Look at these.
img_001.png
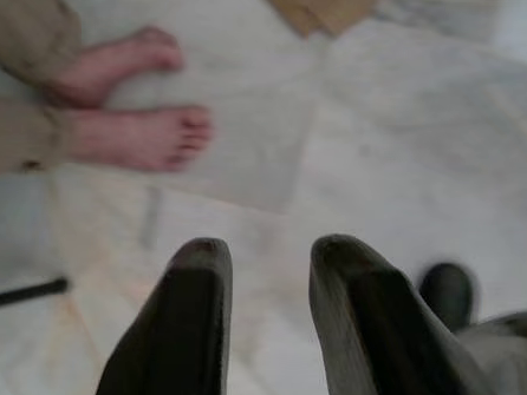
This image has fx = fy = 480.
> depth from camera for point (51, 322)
729 mm
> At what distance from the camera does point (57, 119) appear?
586 mm
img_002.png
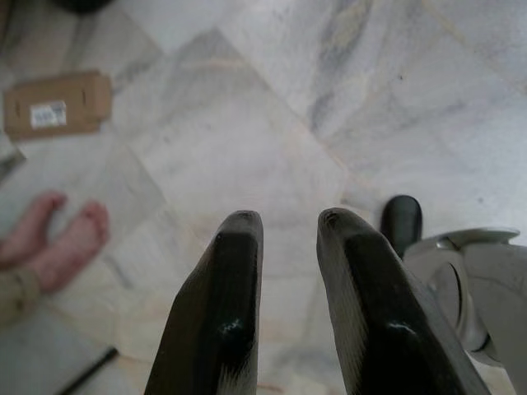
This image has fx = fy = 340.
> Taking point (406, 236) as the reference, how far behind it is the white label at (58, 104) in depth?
241 mm
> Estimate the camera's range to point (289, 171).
660 mm
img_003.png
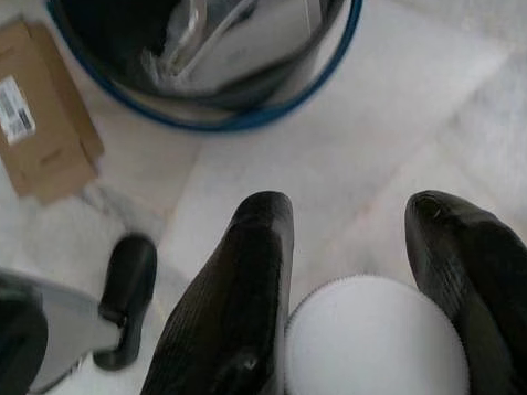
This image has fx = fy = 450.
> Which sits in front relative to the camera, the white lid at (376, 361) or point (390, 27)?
the white lid at (376, 361)
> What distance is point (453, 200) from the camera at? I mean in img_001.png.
619 mm
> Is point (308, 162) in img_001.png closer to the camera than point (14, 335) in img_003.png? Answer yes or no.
no
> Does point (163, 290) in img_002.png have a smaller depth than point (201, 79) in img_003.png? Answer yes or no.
no
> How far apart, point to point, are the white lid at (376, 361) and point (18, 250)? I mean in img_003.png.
757 mm
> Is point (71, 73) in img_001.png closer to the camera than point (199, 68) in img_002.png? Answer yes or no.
yes
